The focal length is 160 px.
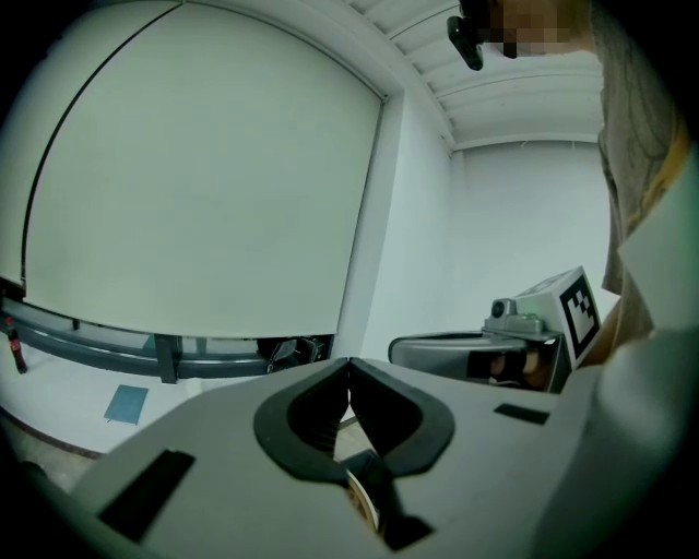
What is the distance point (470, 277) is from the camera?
1331mm

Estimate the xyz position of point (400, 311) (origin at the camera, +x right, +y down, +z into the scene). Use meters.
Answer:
(0.339, 0.211, 1.049)

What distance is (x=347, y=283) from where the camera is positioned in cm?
100.5

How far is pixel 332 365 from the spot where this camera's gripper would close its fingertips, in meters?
0.023

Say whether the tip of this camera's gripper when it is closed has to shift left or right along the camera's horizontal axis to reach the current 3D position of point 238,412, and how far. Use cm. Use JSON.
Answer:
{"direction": "left", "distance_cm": 4.9}

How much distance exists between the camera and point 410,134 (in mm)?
916

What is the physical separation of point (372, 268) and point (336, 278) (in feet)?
0.697

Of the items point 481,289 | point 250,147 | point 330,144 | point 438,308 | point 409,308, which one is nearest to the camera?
point 250,147

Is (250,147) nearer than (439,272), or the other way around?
(250,147)

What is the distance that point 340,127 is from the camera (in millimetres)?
776

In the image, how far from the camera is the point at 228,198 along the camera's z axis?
0.527 meters

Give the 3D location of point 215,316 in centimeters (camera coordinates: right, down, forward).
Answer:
(-53.9, 14.8, 55.7)

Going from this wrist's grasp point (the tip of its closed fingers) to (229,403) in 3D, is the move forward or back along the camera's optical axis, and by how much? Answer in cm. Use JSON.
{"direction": "back", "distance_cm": 6.1}

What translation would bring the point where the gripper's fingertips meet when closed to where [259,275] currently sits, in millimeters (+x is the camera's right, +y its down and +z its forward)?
(-392, -71, 550)

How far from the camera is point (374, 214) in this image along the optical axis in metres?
0.927

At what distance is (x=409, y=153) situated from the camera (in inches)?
36.45

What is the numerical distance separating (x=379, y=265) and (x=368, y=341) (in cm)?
42.3

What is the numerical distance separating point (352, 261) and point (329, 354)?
63.1cm

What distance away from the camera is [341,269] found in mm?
943

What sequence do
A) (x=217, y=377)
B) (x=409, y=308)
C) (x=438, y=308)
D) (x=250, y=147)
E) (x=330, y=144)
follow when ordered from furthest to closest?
(x=438, y=308)
(x=409, y=308)
(x=330, y=144)
(x=217, y=377)
(x=250, y=147)

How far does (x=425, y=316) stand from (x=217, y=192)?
157.4 cm

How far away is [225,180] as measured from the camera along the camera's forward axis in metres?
0.503

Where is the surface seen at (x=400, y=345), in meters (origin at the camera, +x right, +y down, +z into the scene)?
(0.044, 0.056, 0.132)

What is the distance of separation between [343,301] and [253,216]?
67.3cm

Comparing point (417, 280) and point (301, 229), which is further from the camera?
point (417, 280)

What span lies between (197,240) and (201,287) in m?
0.180

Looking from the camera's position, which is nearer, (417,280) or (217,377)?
(217,377)
